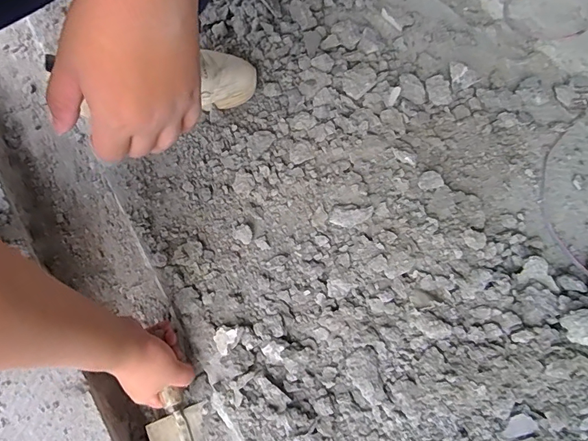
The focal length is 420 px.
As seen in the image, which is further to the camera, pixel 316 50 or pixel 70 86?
pixel 316 50

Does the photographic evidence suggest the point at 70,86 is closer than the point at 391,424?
Yes

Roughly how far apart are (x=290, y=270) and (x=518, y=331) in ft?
0.933

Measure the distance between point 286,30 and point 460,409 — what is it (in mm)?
623

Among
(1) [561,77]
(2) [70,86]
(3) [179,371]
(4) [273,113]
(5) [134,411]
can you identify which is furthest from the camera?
(1) [561,77]

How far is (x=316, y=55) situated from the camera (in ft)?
2.253

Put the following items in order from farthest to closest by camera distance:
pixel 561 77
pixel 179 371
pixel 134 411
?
pixel 561 77
pixel 134 411
pixel 179 371

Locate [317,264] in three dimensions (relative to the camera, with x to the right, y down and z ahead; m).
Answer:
(0.032, 0.058, 0.550)

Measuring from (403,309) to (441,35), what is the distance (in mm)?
507

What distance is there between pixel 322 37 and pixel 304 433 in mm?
602

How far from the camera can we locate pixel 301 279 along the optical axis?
0.546 metres

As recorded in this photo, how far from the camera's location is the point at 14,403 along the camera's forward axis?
19.05 inches

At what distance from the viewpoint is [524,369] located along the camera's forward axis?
478mm

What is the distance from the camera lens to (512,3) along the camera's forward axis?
0.804m

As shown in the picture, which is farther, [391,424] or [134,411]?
[134,411]

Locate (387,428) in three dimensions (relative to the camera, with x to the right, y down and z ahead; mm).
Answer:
(106, 235, 474)

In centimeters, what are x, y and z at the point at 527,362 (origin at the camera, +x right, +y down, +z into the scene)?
(26.9, 16.4, 48.2)

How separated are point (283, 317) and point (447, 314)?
0.662ft

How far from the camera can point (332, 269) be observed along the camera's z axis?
54.5 centimetres

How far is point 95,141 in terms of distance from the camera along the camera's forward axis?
29.1cm

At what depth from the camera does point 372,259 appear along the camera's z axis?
534 millimetres

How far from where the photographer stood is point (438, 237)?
0.543 metres

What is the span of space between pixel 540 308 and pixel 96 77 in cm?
52.5
